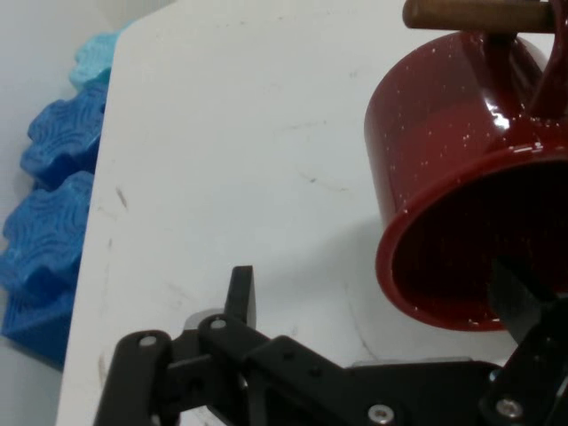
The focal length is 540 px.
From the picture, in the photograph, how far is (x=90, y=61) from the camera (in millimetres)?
714

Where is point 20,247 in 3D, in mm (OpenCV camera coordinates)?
(-250, 33, 514)

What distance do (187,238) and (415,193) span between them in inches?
9.51

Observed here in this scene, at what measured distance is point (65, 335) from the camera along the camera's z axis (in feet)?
1.723

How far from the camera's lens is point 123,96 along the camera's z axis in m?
0.545

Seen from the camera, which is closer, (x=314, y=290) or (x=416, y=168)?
(x=416, y=168)

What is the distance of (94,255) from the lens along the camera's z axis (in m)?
0.422

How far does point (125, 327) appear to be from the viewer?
14.37 inches

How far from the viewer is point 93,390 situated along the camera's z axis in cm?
34.5

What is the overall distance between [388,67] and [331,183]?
114 mm

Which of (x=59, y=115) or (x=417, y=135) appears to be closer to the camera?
(x=417, y=135)

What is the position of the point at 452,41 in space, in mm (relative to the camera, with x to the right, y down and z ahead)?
(67, -69, 218)

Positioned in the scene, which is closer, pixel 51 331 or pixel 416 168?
pixel 416 168

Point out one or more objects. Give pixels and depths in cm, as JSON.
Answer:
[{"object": "wooden peg", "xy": [475, 13], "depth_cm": 16.7}, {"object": "red mug", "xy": [444, 151], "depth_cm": 18.1}]

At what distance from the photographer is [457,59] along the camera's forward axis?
0.210 metres

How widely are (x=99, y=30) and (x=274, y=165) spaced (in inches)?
29.04

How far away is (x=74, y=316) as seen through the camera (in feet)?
1.283

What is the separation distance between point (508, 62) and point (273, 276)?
0.192 m
